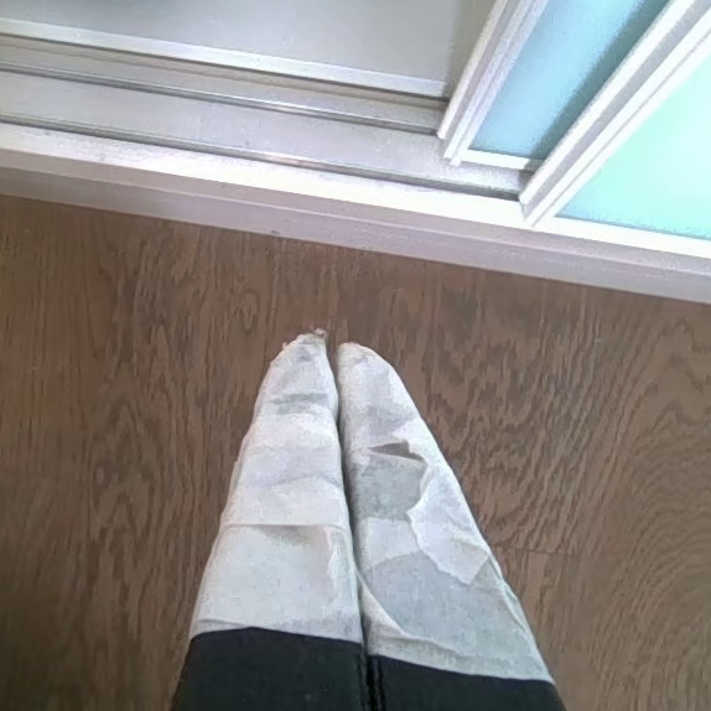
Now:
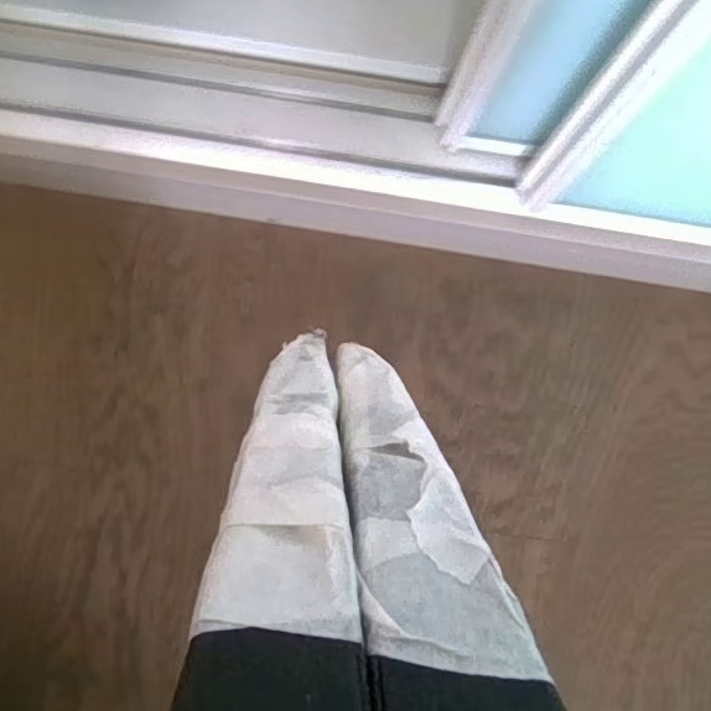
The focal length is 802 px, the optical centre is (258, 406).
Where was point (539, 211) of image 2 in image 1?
[542, 224]
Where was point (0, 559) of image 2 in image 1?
[3, 572]
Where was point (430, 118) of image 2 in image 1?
[432, 131]
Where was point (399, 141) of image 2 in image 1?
[402, 155]
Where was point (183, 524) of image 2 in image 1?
[186, 537]
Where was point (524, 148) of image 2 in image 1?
[527, 162]
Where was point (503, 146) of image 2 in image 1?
[506, 160]
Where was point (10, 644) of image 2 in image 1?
[13, 657]
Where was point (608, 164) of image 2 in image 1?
[610, 179]
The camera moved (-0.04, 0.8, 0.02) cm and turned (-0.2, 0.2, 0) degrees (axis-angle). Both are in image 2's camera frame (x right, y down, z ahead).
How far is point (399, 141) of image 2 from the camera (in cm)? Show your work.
In image 1: (402, 155)
Lens distortion: small
With the camera's turn undone = (402, 155) rotated by (0.2, -0.2, 0) degrees = (399, 152)
Shift in y = 152 - 141 = 11 px
Pixels from centre = 152 - 406 = -254 px
Depth = (focal length · move down - pixels from centre · move ahead) / shift = (802 · 0.8 - (-254) · 0.02) / 11 = (641.6 - (-5.08)) / 11 = 646.68 / 11 = 58.8 cm
